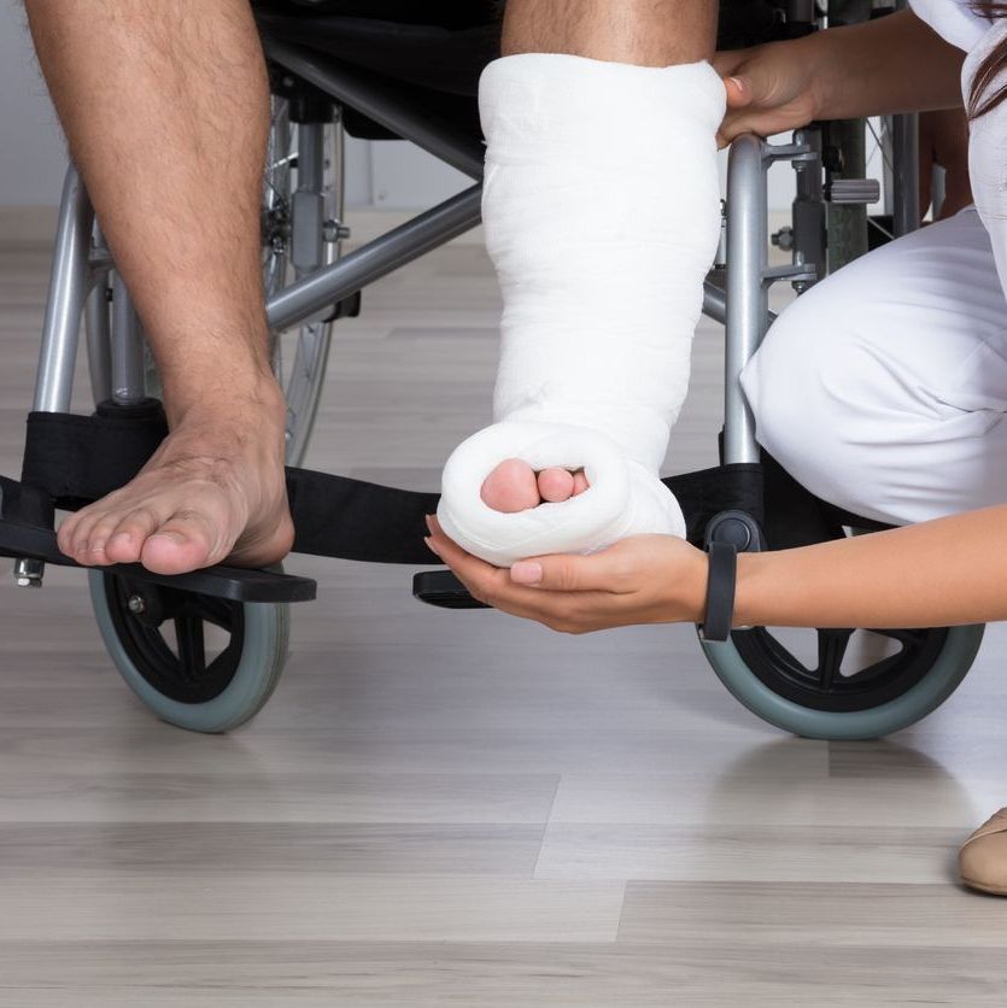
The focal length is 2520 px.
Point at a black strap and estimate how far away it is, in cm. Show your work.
Location: (311, 494)
Endpoints: (28, 464), (757, 519)
Size in the image = √((757 − 28)² + (519 − 464)²) = 731 px
Physical size ≈ 46.0 cm
Depth = focal length × physical size ÷ size in the image = 2520 × 46.0 ÷ 731 = 158.6 cm
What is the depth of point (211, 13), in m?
1.581
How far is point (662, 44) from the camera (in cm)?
141.6
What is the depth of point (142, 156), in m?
1.546
